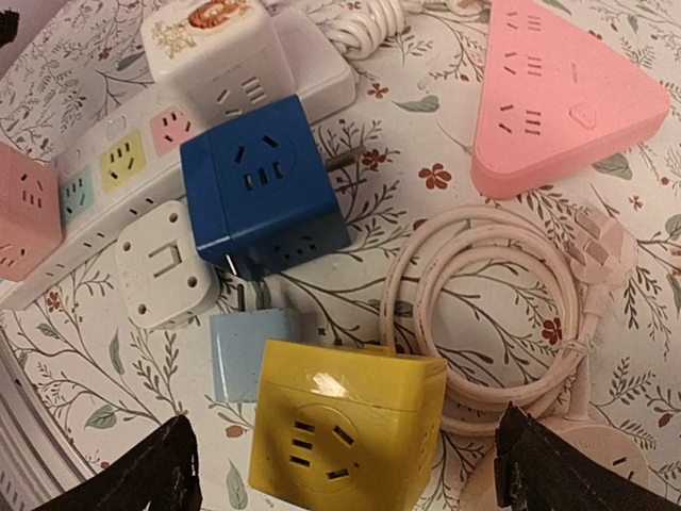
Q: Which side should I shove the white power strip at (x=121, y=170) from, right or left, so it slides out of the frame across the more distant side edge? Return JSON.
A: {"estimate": "left"}
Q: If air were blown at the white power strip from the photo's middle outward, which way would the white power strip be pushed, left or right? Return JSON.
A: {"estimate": "left"}
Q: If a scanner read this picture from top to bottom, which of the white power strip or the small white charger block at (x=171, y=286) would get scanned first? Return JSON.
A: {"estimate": "the white power strip"}
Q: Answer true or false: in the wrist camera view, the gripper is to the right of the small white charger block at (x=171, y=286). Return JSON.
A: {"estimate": "true"}
